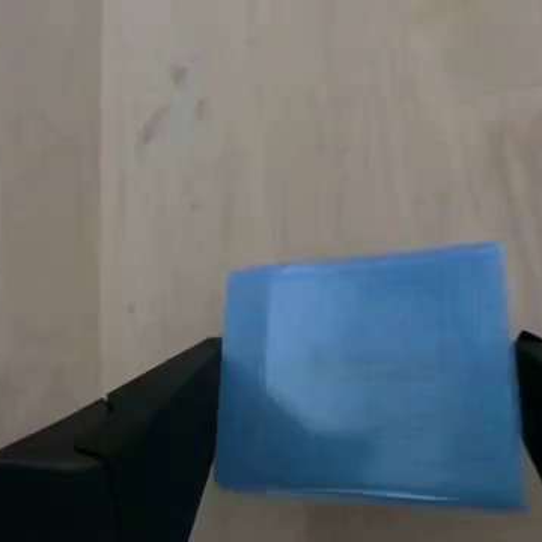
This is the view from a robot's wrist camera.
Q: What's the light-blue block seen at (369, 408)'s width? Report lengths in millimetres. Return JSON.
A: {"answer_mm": 55}
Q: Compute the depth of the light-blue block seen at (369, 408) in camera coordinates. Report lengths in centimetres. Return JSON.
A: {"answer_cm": 8.8}
